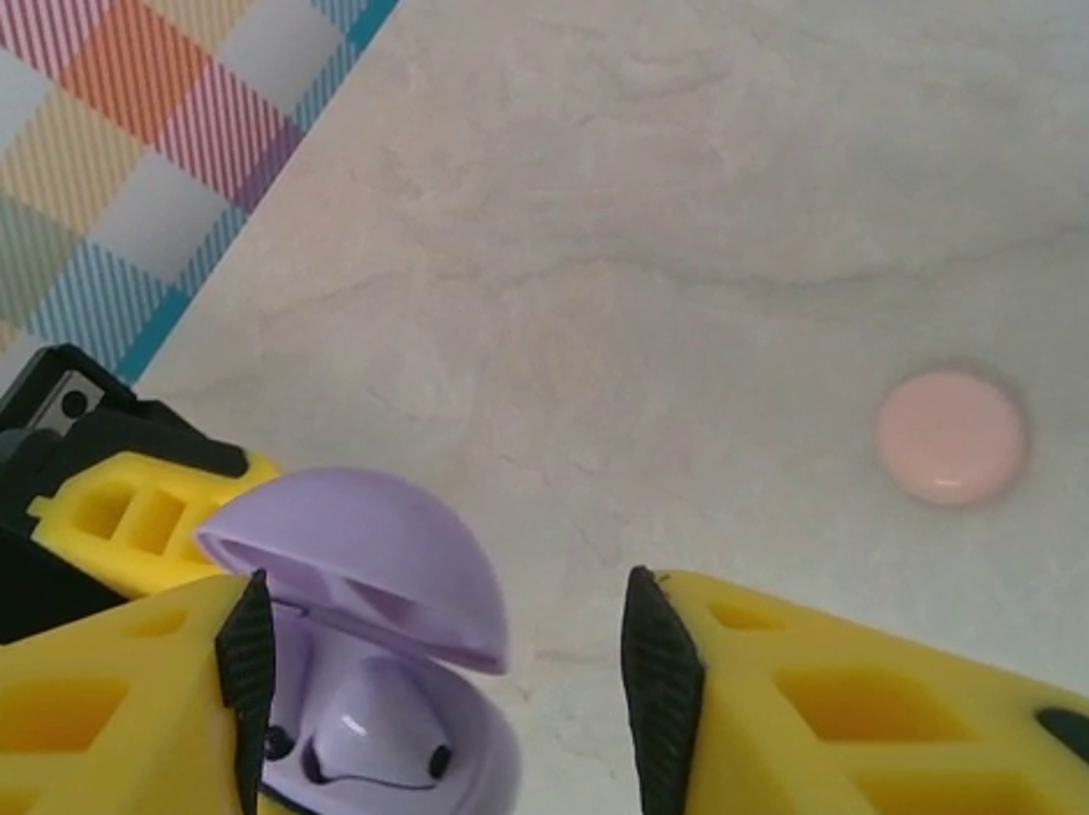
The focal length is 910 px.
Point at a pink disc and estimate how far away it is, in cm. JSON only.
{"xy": [948, 429], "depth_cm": 32.9}
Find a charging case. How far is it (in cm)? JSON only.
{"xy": [383, 742], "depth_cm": 10.4}
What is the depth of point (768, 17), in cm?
49.3
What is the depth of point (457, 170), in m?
0.592
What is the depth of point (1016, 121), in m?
0.384
